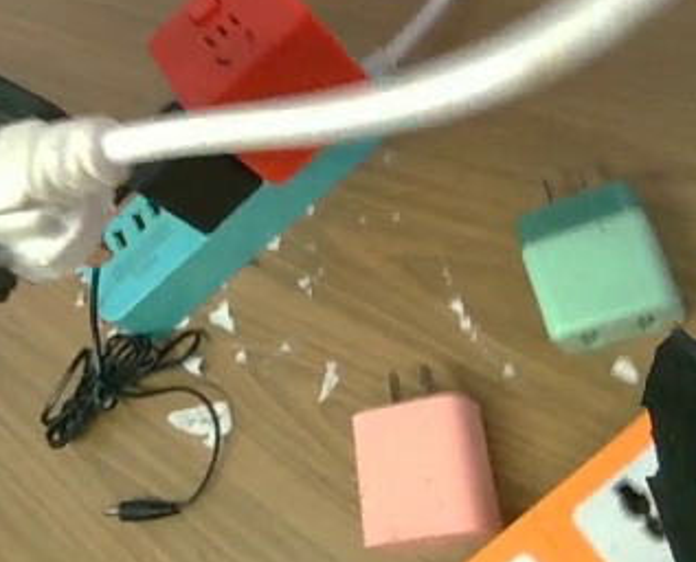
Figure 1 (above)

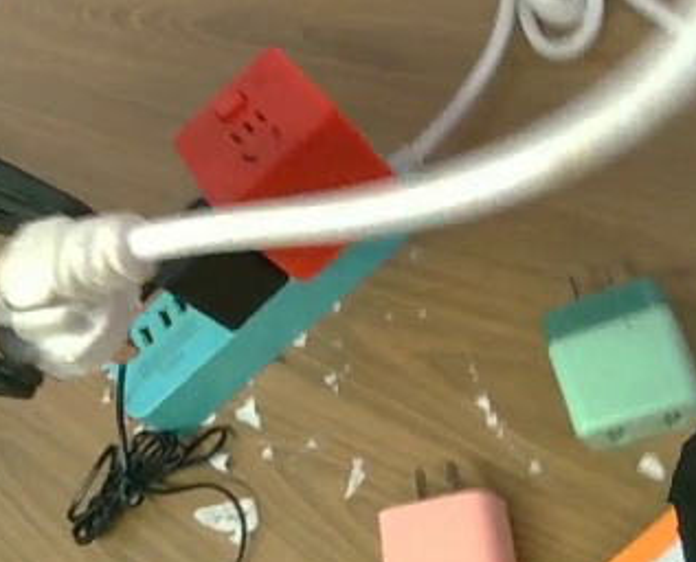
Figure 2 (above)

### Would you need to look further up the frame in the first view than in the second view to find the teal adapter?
yes

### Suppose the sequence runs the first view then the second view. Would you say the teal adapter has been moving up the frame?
no

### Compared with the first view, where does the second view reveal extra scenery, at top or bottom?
top

